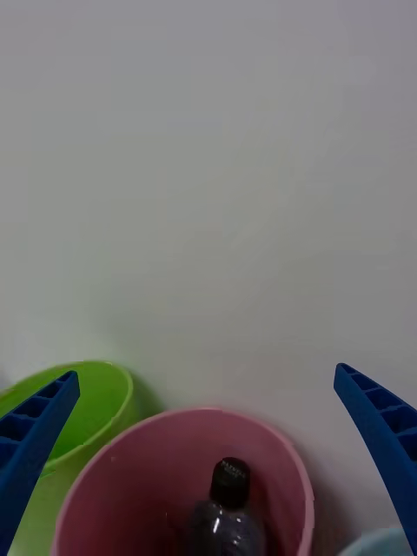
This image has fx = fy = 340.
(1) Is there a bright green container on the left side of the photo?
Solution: Yes, a bright green container is on the left.
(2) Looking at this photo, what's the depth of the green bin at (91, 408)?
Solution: roughly 42.9 centimeters
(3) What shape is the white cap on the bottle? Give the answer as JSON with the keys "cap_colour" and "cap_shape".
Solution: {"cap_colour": "black, not white", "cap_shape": "round"}
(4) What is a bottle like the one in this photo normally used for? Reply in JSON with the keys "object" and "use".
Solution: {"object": "bottle", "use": "holding liquid"}
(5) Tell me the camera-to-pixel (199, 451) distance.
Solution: roughly 31.0 centimeters
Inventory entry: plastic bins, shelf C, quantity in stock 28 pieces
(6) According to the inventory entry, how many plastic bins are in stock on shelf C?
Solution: The entry lists 28 pieces in stock.
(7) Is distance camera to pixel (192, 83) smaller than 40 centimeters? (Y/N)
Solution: Y
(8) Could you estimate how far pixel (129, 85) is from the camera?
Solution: roughly 24.9 centimeters
